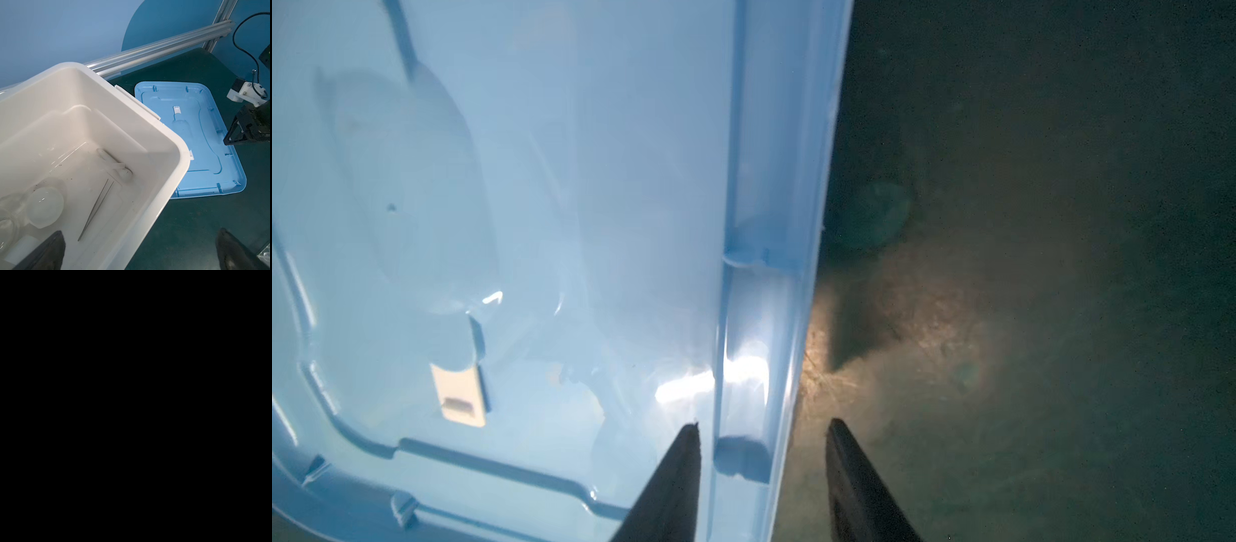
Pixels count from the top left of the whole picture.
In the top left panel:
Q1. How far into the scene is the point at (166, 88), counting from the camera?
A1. roughly 482 mm

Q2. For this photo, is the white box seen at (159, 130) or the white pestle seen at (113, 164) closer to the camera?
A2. the white box

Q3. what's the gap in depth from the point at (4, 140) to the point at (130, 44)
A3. roughly 242 mm

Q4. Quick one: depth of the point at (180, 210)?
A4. roughly 309 mm

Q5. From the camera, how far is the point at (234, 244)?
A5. roughly 72 mm

